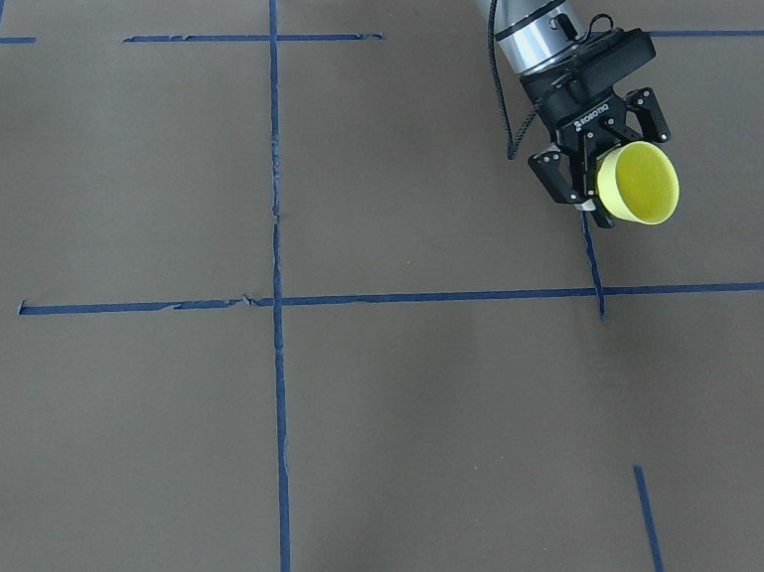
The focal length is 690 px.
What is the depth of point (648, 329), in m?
0.843
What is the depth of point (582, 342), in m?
0.833
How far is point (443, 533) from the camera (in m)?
0.737
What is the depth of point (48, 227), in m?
0.857
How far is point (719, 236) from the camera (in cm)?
89.3
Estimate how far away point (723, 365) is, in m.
0.821
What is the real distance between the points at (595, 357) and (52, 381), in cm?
63.9
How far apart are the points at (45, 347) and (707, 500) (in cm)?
76.7
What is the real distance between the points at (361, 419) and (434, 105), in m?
0.443
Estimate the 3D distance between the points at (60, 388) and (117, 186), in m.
0.262
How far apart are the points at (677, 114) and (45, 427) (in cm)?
92.1
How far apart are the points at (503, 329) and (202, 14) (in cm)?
61.4
